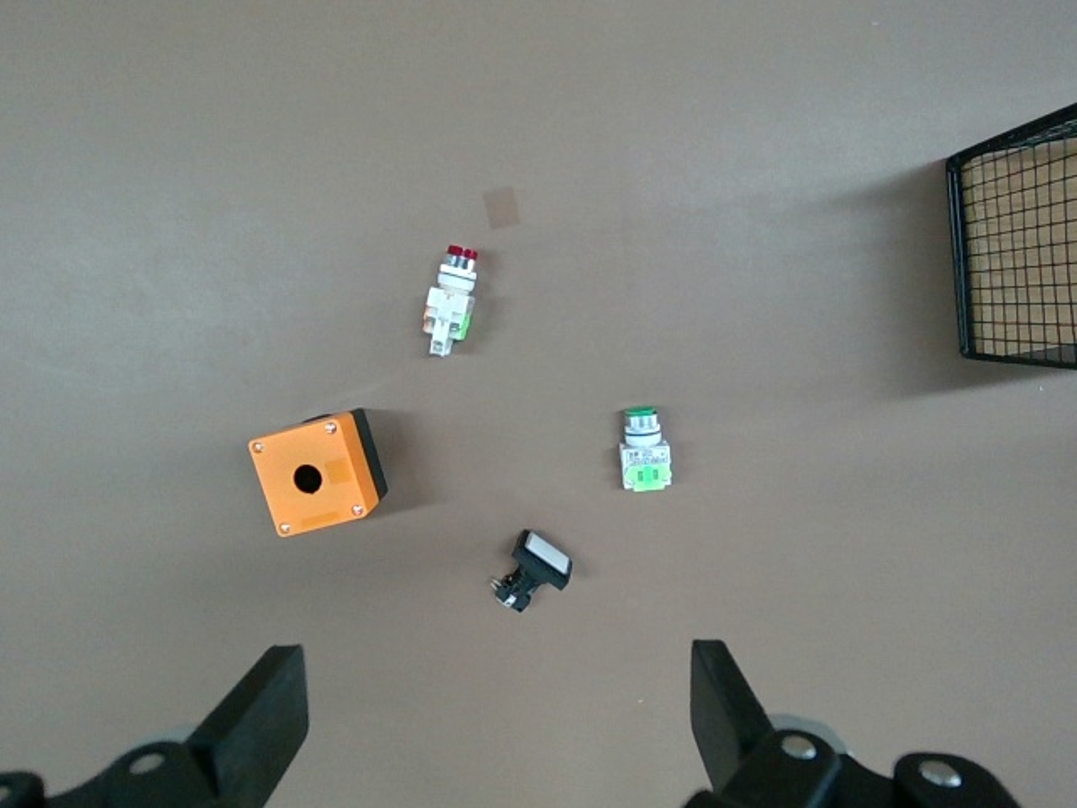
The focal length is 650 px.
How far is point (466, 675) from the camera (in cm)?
56.7
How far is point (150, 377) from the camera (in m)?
0.533
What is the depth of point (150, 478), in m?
0.546
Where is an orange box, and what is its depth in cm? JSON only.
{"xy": [320, 467], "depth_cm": 47.0}
